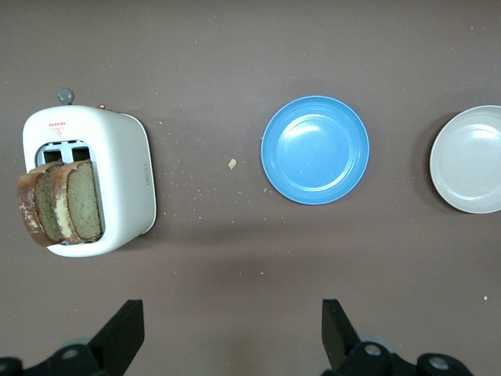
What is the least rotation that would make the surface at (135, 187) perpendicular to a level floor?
about 0°
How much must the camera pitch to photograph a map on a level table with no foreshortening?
about 7°
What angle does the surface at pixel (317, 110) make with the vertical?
about 77°
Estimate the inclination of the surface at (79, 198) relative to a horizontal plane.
about 88°
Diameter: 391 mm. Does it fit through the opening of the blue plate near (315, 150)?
nope
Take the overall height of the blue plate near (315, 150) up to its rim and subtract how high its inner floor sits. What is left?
about 13 mm
